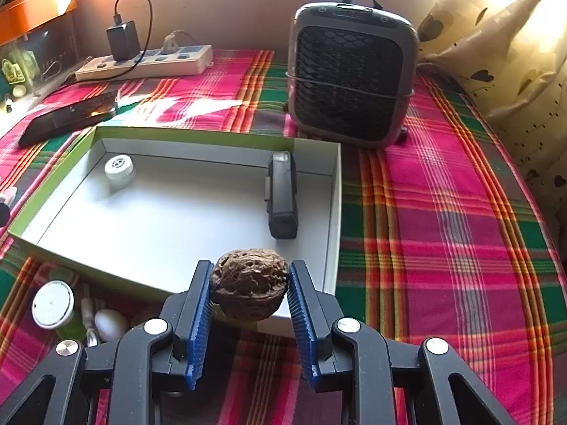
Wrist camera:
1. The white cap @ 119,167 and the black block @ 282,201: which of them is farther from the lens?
The white cap
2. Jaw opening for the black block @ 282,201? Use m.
0.021 m
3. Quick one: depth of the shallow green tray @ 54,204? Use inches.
9.1 in
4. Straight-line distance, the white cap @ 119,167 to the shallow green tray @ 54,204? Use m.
0.072 m
